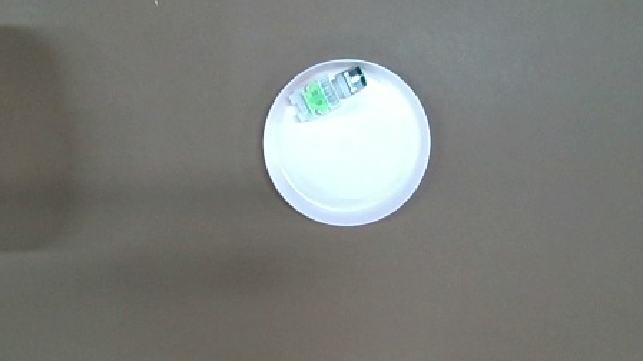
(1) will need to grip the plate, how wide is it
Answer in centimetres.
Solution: 18.6 centimetres
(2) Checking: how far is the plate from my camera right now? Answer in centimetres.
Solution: 63.3 centimetres
